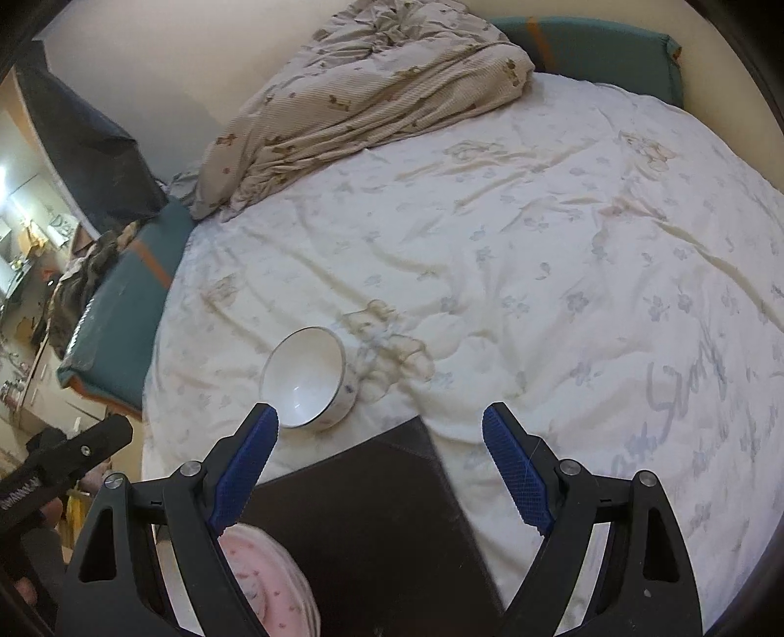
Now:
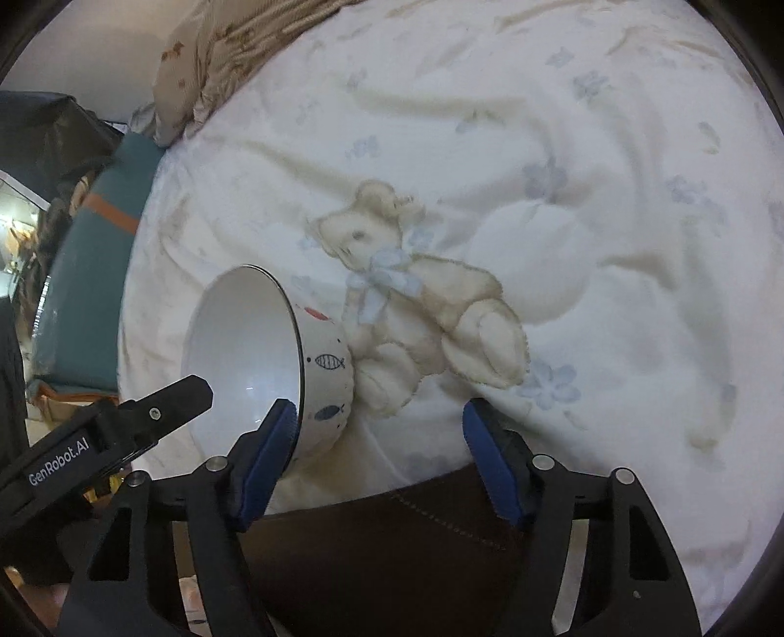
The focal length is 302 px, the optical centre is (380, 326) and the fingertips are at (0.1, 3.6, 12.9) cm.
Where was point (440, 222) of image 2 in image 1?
[404, 321]
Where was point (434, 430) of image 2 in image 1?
[395, 406]
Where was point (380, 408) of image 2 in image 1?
[369, 400]
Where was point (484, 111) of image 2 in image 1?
[431, 271]
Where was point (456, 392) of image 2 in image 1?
[404, 389]
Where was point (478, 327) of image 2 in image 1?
[415, 360]
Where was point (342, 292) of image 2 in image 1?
[356, 349]
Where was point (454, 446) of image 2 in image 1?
[405, 411]
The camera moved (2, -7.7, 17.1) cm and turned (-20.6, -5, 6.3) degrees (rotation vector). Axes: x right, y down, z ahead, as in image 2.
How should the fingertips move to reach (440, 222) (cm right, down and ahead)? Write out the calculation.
In image 1: (404, 321)
Lens distortion: too large to triangulate
Depth ≈ 12.9 cm
Right of the camera ≈ 2.7 cm
Down from the camera ≈ -4.7 cm
From the fingertips = (right, down, depth) − fingertips = (2.7, -4.7, 12.9) − (0.1, 3.6, 12.9) = (2.6, -8.3, 0.0) cm
Between the fingers? no
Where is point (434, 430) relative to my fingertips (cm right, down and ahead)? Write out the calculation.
In image 1: (395, 406)
Lens distortion: small
With the camera's turn undone = (395, 406) rotated by (20.6, 5, -6.3) degrees = (424, 292)
Parallax in y = 292 − 430 = -138 px
Pixels from centre = 292 − 326 = -34 px
Depth = (focal length × move down − pixels from centre × move ahead) / parallax = (302 × (-7.7) − (-34) × 17.1) / (-138) = (-2325.4 − (-581.4)) / (-138) = -1744 / (-138) = 12.6 cm
Right of the camera ≈ 2.4 cm
Down from the camera ≈ 4.6 cm
From the fingertips = (right, down, depth) − fingertips = (2.4, 4.6, 12.6) − (0.1, 3.6, 12.9) = (2.3, 1.0, -0.3) cm
Between the fingers? maybe
